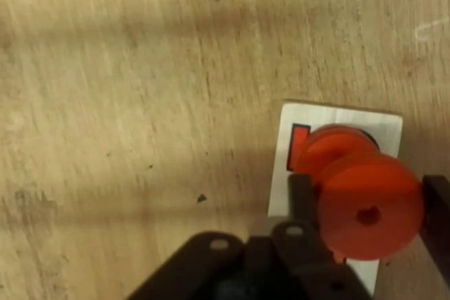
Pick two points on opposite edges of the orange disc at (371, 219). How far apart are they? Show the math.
True size ≈ 3.5 cm
Edge pixels: (362, 152), (377, 258)
Apparent size = √((377 − 362)² + (258 − 152)²) = 107 px
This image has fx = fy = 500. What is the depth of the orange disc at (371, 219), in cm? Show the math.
Depth = focal length × true size / apparent size = 500 × 3.5 / 107 = 16.4 cm
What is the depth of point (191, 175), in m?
0.236
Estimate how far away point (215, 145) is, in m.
0.233
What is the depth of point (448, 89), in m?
0.230
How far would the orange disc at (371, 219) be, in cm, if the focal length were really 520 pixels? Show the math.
Depth = focal length × true size / apparent size = 520 × 3.5 / 107 = 17.0 cm
